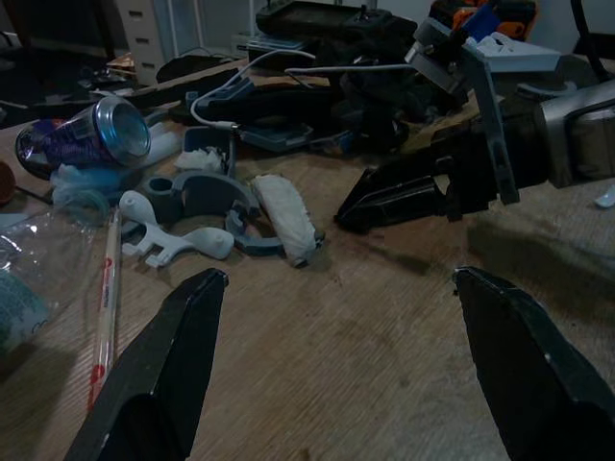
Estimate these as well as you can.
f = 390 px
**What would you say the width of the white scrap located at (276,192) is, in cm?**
about 2.7 cm

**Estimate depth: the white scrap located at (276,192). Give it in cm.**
about 30.6 cm

